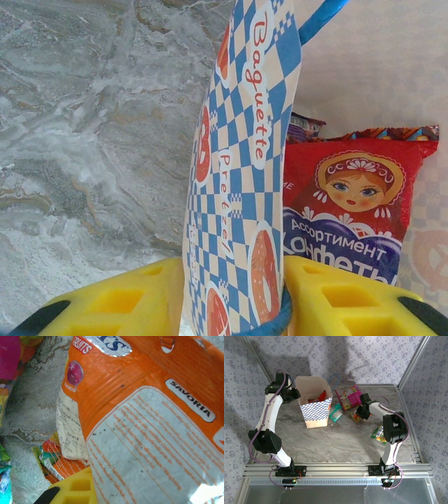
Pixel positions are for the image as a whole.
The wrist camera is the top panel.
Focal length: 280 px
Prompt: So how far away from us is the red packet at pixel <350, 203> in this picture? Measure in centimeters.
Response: 20.9 centimeters

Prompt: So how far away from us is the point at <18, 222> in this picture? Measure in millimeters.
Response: 287 millimeters

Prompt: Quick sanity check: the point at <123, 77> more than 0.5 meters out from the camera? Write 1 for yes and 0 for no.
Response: 0

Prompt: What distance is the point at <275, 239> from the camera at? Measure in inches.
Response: 3.2 inches

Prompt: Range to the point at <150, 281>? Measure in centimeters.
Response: 7.3 centimeters

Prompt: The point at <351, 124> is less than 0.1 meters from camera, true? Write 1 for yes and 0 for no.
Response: 0

